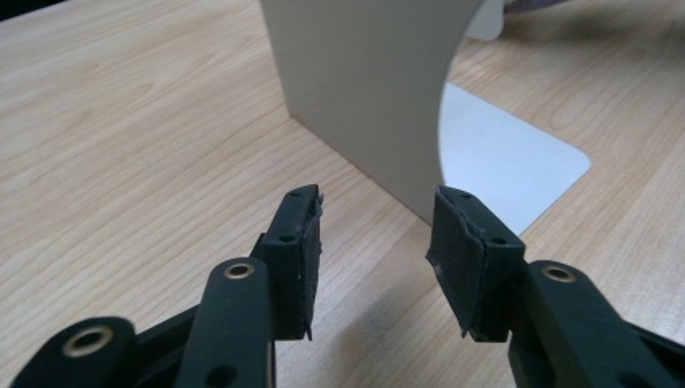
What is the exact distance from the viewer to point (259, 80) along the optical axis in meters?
0.24

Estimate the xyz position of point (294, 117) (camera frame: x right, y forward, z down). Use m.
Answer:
(-0.028, 0.204, -0.045)

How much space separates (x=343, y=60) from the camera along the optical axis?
136 millimetres

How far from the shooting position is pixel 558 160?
0.17m

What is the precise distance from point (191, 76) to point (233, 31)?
6.8 cm

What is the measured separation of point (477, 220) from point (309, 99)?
12.0cm

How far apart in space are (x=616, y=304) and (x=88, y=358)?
15.1 cm

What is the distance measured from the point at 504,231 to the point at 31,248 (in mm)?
197

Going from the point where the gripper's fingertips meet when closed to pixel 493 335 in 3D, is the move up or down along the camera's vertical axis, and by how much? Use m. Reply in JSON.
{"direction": "down", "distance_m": 0.023}

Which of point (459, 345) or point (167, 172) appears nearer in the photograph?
point (459, 345)

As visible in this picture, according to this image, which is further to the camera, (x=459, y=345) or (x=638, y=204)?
(x=638, y=204)

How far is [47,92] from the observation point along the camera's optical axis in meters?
0.25

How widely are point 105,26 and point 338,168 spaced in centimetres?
29.2

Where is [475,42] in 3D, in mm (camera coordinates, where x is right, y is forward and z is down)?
(92, 243, -105)

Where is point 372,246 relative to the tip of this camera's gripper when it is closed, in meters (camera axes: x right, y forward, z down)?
(0.003, 0.032, 0.014)

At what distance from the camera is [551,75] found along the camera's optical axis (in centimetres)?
21.1

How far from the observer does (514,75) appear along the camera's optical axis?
0.21 meters

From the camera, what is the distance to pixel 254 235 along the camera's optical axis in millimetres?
154

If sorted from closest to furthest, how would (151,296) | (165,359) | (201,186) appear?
(165,359)
(151,296)
(201,186)

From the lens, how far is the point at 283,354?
0.12 metres

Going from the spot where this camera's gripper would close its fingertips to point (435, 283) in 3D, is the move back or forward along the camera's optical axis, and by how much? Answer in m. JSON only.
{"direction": "forward", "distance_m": 0.019}

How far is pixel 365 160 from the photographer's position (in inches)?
6.48

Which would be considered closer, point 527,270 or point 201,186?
point 527,270

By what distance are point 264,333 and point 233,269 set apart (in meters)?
0.02

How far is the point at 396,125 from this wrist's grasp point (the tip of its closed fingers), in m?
0.04

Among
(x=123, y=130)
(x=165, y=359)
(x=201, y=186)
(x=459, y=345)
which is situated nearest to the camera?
(x=165, y=359)

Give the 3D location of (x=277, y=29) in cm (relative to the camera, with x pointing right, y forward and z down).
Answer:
(-3.1, 16.5, -7.8)
